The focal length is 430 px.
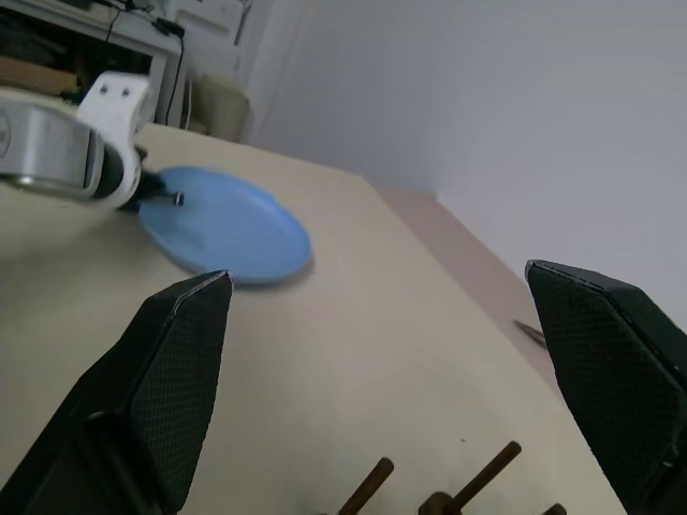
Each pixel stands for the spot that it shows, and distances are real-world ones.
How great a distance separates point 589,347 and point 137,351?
7.8 centimetres

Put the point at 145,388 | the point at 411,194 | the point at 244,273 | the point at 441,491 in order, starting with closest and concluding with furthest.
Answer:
the point at 145,388, the point at 441,491, the point at 244,273, the point at 411,194

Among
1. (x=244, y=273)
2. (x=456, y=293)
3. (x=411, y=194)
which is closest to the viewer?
(x=244, y=273)

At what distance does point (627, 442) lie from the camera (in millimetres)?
68

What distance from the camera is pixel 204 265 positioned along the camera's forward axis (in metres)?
0.40

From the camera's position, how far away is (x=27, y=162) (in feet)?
0.83

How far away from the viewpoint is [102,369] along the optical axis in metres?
0.06

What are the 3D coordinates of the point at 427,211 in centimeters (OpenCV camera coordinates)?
(17.9, -9.0, 84.5)

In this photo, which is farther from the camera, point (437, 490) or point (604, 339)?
point (437, 490)

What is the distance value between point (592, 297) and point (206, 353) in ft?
0.24

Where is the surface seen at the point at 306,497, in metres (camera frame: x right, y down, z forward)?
(-0.020, 0.154, 0.268)

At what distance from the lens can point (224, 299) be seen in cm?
9.8

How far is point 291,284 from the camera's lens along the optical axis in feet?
1.50

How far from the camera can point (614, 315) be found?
0.07m

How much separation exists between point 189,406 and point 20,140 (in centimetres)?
25.9

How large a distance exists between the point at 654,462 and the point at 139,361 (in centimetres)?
7.8

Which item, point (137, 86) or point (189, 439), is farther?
point (137, 86)

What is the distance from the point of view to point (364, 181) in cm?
84.9

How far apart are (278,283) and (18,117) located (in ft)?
0.86

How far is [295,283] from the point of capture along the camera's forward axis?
18.26 inches

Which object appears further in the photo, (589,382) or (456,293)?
(456,293)

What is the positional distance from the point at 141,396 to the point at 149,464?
0.037ft

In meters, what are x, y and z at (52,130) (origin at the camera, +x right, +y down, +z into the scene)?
(-0.178, -0.079, 0.261)
